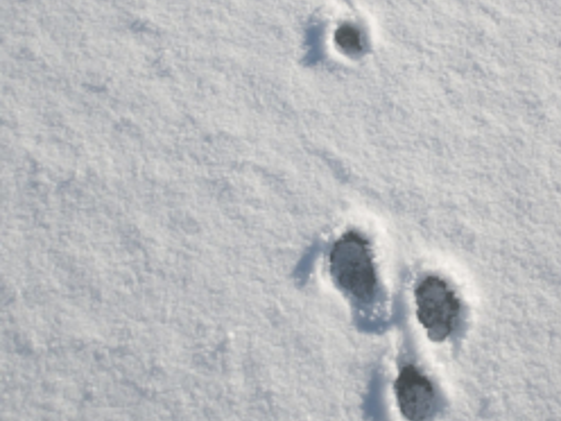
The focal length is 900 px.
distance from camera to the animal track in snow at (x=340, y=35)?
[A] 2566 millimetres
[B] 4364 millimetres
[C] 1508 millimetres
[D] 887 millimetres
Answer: D
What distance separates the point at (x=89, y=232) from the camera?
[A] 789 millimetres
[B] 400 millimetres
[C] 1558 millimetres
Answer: A
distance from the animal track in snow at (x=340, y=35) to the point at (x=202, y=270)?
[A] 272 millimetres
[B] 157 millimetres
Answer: A
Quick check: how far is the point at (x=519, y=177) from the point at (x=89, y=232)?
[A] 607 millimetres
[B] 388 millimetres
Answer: B
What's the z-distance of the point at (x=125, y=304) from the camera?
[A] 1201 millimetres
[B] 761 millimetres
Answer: B
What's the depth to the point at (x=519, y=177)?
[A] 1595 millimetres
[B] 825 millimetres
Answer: B
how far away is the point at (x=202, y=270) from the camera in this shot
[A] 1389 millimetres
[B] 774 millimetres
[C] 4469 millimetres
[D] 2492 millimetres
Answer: B
